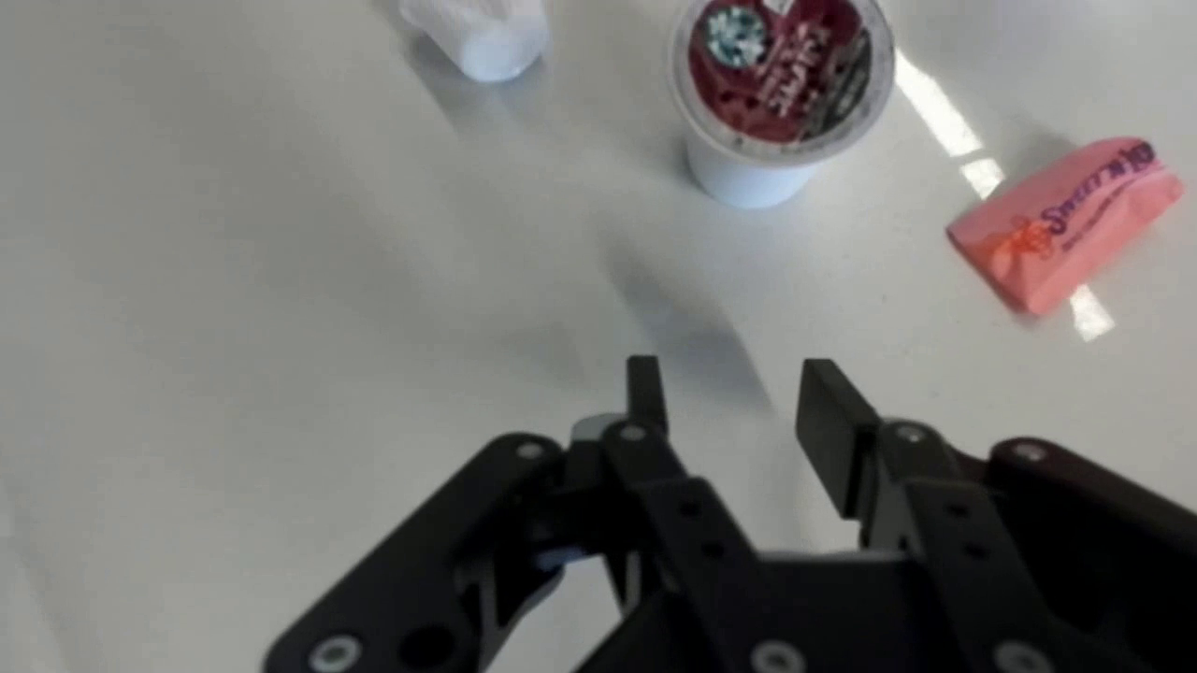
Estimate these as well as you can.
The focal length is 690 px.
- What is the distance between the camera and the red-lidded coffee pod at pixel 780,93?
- 0.16 m.
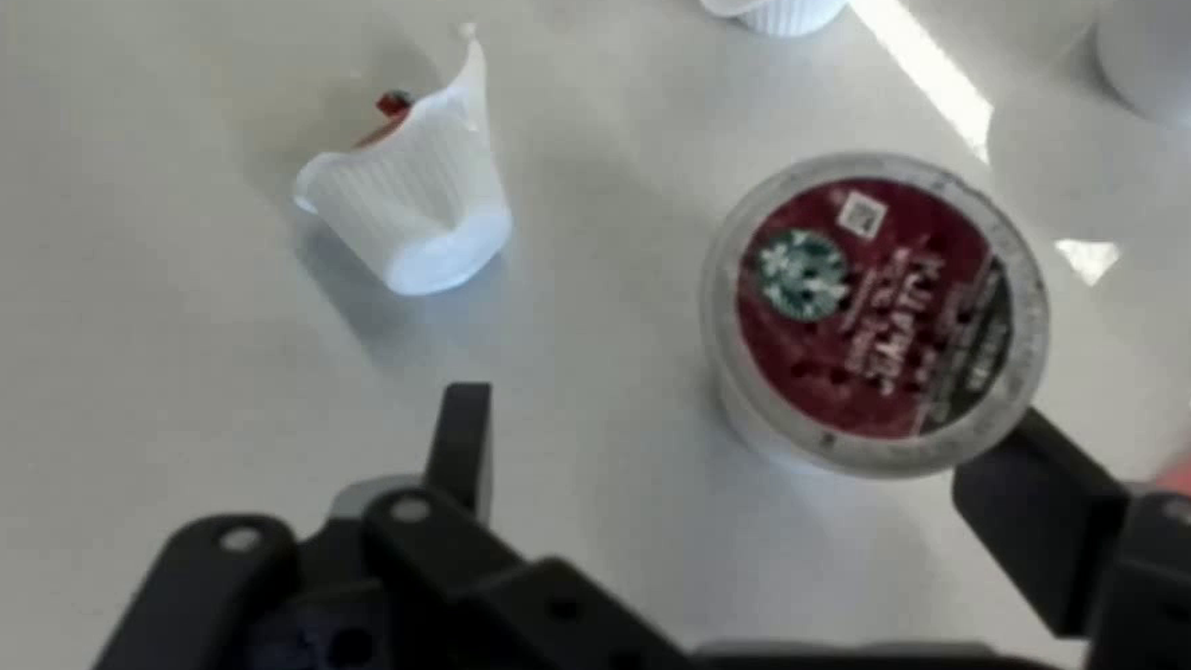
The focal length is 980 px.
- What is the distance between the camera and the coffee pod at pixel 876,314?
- 0.15 m.
